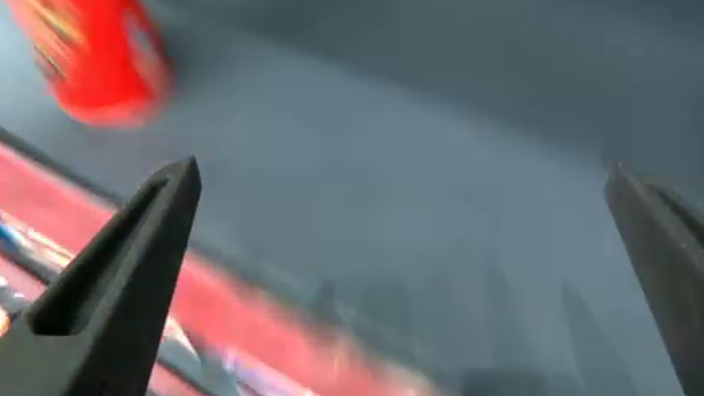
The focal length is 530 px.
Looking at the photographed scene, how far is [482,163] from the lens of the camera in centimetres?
29.2

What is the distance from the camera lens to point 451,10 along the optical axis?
0.381m

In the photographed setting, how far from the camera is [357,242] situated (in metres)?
0.261

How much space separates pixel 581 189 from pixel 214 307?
0.196 meters

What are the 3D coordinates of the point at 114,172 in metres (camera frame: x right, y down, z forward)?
(-0.130, -0.014, 0.294)

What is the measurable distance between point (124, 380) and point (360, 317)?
15.9 centimetres

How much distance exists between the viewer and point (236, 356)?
24.5 cm

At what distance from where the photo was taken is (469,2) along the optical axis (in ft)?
1.265

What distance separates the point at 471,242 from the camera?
0.259m

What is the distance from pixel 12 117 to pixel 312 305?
8.82 inches

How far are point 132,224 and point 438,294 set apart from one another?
0.169m

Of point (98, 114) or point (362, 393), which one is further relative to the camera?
point (98, 114)

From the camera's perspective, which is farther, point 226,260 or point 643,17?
point 643,17

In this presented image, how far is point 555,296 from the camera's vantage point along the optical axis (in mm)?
239

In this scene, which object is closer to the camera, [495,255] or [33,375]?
[33,375]

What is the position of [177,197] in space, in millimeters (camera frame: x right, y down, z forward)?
(-35, 0, 109)

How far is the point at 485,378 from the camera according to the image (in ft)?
0.710
